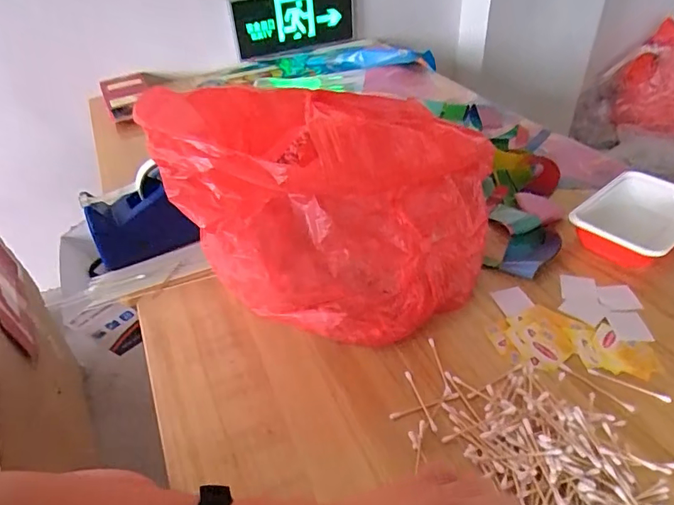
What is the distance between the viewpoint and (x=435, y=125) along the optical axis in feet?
1.474

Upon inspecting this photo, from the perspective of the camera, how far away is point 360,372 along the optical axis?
1.580 feet

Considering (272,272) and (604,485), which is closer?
(604,485)

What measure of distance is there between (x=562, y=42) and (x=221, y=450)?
5.149 ft

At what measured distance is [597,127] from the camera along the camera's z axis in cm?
164.6

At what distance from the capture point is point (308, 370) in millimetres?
493

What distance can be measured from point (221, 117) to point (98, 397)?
925 millimetres

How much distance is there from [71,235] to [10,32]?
496mm

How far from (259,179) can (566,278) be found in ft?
1.286

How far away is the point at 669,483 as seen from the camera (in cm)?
37.6

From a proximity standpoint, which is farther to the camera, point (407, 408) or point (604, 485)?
point (407, 408)

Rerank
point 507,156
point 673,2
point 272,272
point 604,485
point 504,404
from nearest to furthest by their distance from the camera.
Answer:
1. point 604,485
2. point 504,404
3. point 272,272
4. point 507,156
5. point 673,2

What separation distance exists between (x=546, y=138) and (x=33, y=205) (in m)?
1.224

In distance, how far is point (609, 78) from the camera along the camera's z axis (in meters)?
1.572

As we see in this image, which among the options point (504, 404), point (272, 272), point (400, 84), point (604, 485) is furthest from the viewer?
point (400, 84)

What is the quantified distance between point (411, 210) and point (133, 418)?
0.980 meters

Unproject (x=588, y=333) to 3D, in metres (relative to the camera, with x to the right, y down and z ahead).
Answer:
(0.269, 0.086, 0.497)

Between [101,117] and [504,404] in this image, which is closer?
[504,404]

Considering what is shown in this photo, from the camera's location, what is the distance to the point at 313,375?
48.7cm

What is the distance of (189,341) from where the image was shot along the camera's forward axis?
53.8cm

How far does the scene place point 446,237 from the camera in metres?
0.501

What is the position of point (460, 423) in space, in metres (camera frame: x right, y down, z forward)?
(0.115, 0.159, 0.429)

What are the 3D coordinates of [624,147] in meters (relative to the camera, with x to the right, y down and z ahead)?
(0.998, -0.363, 1.625)
